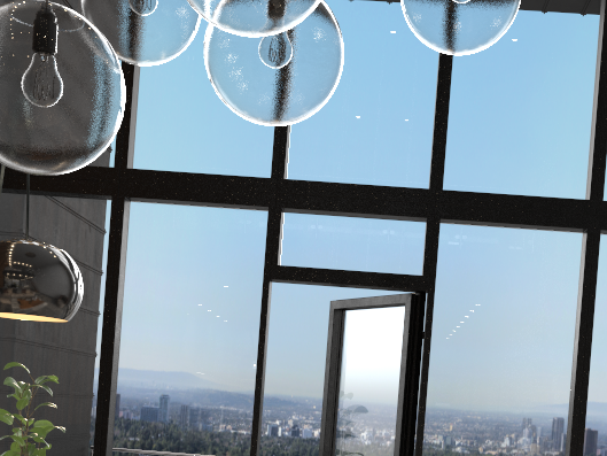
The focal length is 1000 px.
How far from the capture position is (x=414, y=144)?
566 centimetres

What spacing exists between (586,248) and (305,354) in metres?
17.8

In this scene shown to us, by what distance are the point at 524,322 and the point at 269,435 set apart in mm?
17897

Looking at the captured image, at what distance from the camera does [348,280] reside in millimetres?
5448

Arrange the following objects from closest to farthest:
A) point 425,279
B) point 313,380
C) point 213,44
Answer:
1. point 213,44
2. point 425,279
3. point 313,380

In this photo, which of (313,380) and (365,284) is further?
(313,380)

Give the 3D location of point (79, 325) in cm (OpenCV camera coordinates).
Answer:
(-124, 54, 562)

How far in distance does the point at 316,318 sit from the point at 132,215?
17492 millimetres

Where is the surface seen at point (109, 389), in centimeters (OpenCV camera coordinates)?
(-106, 87, 544)

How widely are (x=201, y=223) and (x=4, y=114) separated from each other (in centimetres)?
426

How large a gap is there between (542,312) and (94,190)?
99.3 inches

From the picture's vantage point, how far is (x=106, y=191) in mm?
5639

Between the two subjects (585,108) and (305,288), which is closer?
(585,108)

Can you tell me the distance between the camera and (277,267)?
549 cm

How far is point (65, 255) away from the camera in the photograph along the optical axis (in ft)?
9.49

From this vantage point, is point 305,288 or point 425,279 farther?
point 305,288

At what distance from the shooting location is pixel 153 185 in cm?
563

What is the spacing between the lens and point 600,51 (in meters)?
5.59

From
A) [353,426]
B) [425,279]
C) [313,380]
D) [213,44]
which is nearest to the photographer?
[213,44]

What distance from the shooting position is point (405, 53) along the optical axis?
576 centimetres

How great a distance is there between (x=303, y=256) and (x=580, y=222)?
1.50 m

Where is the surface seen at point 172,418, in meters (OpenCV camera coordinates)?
(-0.73, 1.04, 5.49)

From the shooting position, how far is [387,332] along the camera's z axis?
18.7 feet
